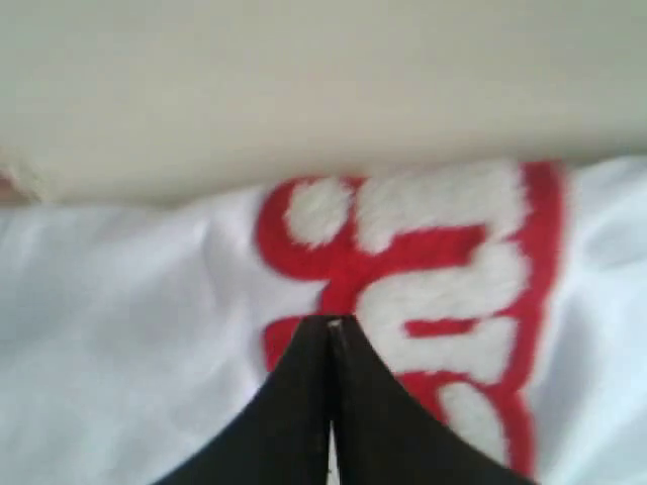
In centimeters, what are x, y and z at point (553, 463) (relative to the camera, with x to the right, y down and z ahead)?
(8.1, 8.5, 17.5)

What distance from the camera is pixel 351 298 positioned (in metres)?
0.173

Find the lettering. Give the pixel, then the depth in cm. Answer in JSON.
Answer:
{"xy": [425, 274], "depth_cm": 17.2}

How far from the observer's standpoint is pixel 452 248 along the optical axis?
0.560 ft

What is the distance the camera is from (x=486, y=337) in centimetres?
17.3

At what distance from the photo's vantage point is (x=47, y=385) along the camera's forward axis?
0.579 feet

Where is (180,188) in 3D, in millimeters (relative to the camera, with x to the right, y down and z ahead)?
(-48, -11, 168)

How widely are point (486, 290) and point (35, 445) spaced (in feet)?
0.551

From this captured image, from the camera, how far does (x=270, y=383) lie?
86 millimetres

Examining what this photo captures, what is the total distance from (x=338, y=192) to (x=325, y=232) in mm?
15

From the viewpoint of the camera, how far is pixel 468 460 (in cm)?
6.2

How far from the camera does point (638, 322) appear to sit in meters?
0.171

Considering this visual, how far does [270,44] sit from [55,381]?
13.8 centimetres

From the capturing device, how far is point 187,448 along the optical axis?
0.587 feet

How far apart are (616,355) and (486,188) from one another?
7.2 cm
